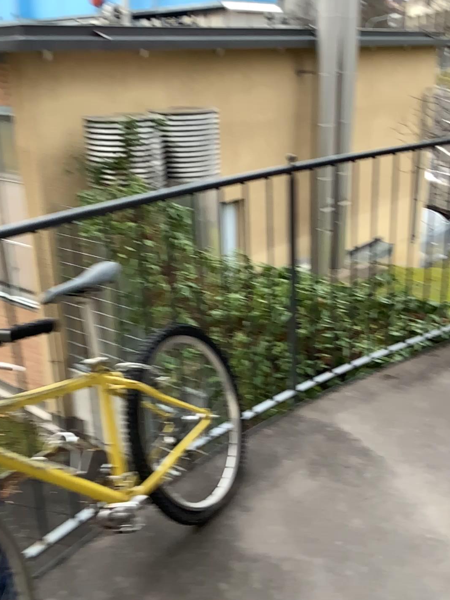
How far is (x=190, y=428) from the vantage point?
7.13 feet

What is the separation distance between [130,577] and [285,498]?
60 cm

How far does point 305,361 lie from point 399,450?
60 cm

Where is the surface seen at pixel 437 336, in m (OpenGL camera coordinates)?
(1.03, -0.18, -3.26)

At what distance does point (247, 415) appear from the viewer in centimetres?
265

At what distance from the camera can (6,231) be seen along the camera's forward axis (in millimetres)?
1800

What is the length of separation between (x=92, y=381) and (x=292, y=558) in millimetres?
797

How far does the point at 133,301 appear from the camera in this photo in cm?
211

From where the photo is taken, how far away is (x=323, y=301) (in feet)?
9.66

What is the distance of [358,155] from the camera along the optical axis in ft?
9.57

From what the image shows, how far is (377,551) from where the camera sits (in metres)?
2.02

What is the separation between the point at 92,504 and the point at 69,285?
594 millimetres

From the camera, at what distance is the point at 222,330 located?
8.41ft

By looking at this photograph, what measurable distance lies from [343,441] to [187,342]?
0.76 m

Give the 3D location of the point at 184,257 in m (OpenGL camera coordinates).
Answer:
(-0.14, 0.15, -2.33)

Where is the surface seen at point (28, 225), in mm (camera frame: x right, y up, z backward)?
(-526, 200, -1785)

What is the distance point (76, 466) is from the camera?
196 cm
